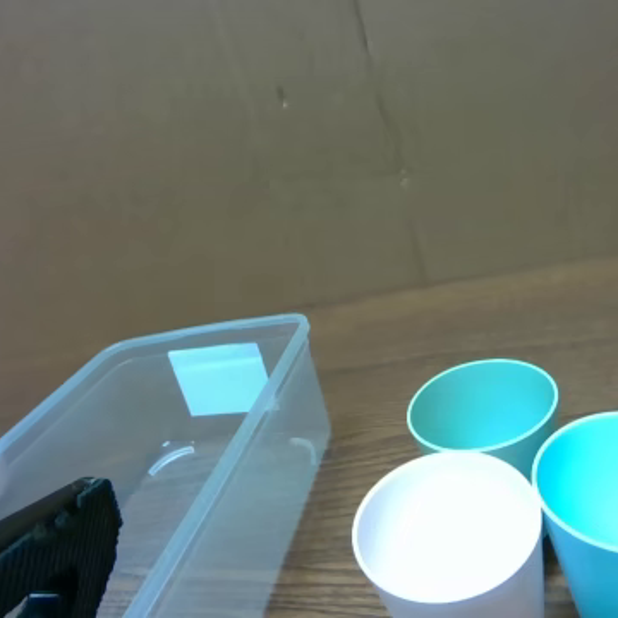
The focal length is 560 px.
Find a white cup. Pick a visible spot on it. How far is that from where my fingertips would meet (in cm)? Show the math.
Where the fingertips would meet: pixel (373, 511), depth ≈ 9.5 cm
White cup: pixel (450, 517), depth ≈ 23.6 cm
Ahead = object depth − fingertip depth = 23.6 − 9.5 = 14.1 cm
Right of the fingertips ≈ 3.3 cm
Down from the fingertips ≈ 5.5 cm
Total distance = √(ahead² + right² + down²) = √(14.1² + 3.3² + 5.5²) = 15.5 cm
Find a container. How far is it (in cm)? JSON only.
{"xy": [191, 419], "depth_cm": 46.7}
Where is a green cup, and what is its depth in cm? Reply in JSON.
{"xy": [484, 405], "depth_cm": 32.6}
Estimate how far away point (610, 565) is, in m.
0.200
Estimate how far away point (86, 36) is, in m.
0.583
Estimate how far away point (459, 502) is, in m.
0.240
